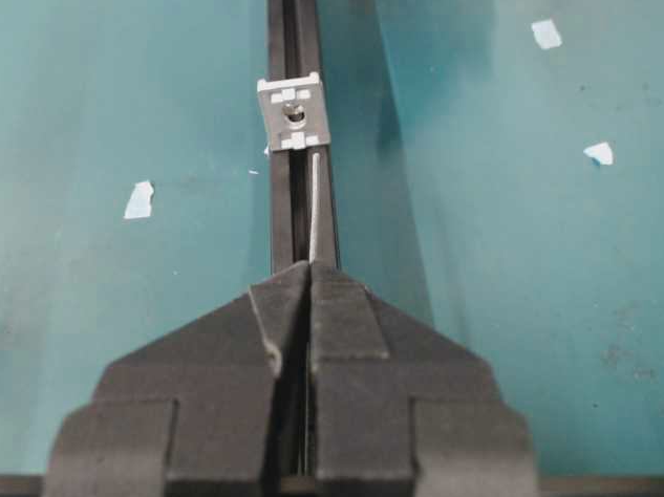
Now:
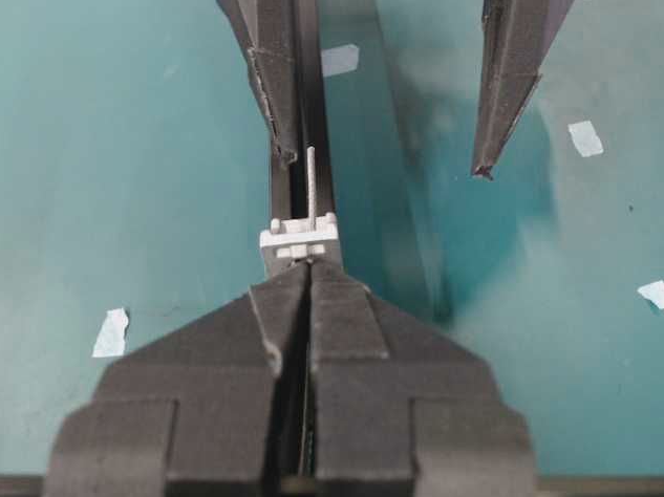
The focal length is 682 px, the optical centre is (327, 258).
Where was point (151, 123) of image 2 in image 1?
[166, 38]
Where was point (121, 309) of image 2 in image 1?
[145, 185]
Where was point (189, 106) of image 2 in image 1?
[199, 23]
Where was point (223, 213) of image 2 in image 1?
[231, 107]
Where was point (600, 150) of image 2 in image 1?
[558, 43]
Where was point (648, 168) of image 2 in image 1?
[600, 55]
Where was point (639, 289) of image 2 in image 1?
[585, 150]
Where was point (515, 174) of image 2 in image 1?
[483, 66]
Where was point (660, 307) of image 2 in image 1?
[602, 163]
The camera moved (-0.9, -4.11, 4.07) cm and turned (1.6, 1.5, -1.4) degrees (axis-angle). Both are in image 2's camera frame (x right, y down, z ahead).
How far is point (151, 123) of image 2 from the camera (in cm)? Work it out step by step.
Same point in image 1: (166, 38)
Lens distortion: small
With the camera's turn undone = (166, 38) rotated by (-1.6, -1.5, 1.4) degrees = (154, 53)
Shift in y = 53 - 123 = -70 px
Pixels from centre = 53 - 258 = -205 px
Depth = (focal length · move down - pixels from centre · move ahead) / shift = (682 · (-4.11) - (-205) · 4.07) / (-70) = (-2803.02 - (-834.35)) / (-70) = -1968.67 / (-70) = 28.1 cm
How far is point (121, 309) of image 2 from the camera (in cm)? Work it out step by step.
Same point in image 1: (145, 185)
Lens distortion: small
With the camera's turn undone = (145, 185) rotated by (-1.6, -1.5, 1.4) degrees = (128, 199)
Shift in y = 199 - 309 = -110 px
Pixels from centre = 199 - 258 = -59 px
Depth = (focal length · move down - pixels from centre · move ahead) / shift = (682 · (-4.11) - (-59) · 4.07) / (-110) = (-2803.02 - (-240.13)) / (-110) = -2562.89 / (-110) = 23.3 cm
